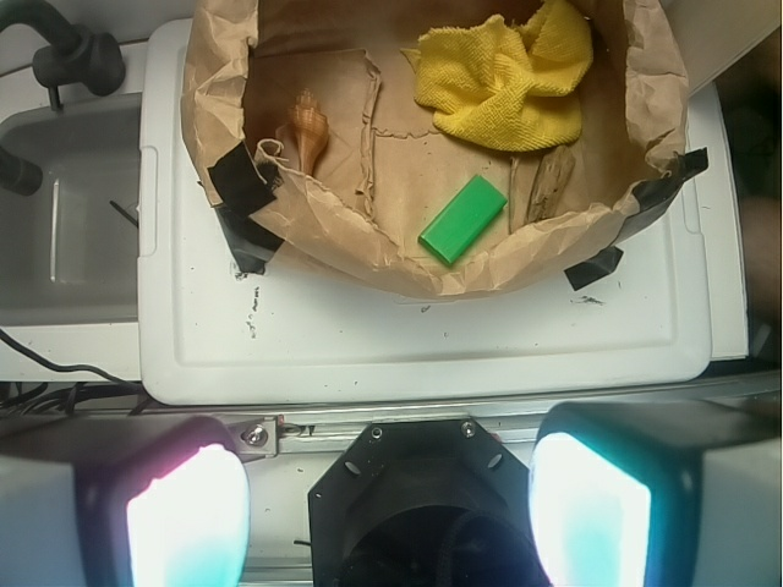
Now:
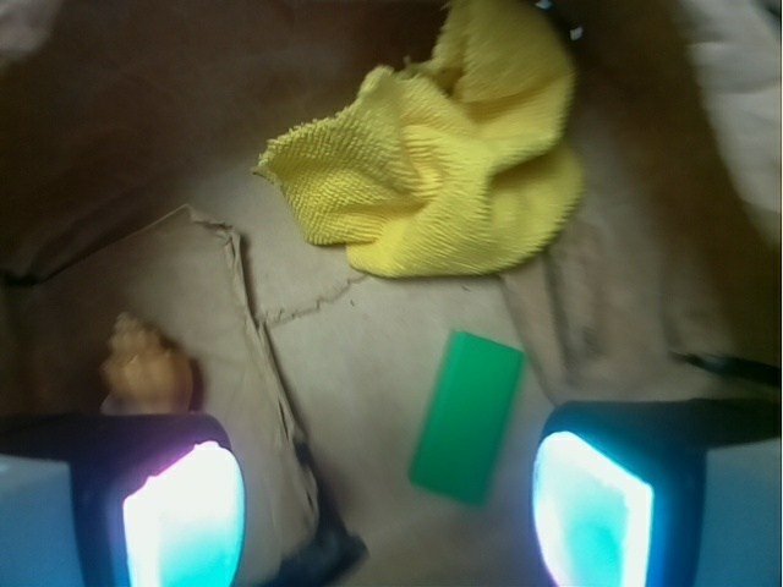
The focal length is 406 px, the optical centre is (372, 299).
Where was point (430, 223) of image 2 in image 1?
[489, 106]
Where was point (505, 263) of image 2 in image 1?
[517, 148]
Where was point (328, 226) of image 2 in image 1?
[433, 93]
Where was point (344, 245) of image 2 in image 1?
[434, 110]
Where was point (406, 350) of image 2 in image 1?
[444, 179]
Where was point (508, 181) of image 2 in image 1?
[537, 104]
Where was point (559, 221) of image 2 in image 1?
[555, 141]
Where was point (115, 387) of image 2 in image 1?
[293, 118]
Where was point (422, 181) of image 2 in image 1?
[494, 83]
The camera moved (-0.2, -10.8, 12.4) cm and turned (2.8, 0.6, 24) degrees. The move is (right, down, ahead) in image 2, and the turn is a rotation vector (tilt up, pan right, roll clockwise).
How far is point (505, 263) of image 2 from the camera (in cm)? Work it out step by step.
Same point in image 1: (517, 148)
Lens distortion: small
With the camera's turn undone = (517, 148) rotated by (-2.8, -0.6, -24) degrees = (441, 126)
Parallax in y = 126 - 263 = -137 px
Pixels from centre = 126 - 299 = -173 px
Depth = (focal length · move down - pixels from centre · move ahead) / parallax = (406 · (-10.8) - (-173) · 12.4) / (-137) = (-4384.8 - (-2145.2)) / (-137) = -2239.6 / (-137) = 16.3 cm
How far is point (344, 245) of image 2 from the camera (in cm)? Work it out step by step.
Same point in image 1: (434, 110)
Lens distortion: small
With the camera's turn undone = (434, 110) rotated by (-2.8, -0.6, -24) degrees = (352, 125)
Parallax in y = 125 - 245 = -120 px
Pixels from centre = 125 - 299 = -174 px
Depth = (focal length · move down - pixels from centre · move ahead) / parallax = (406 · (-10.8) - (-174) · 12.4) / (-120) = (-4384.8 - (-2157.6)) / (-120) = -2227.2 / (-120) = 18.6 cm
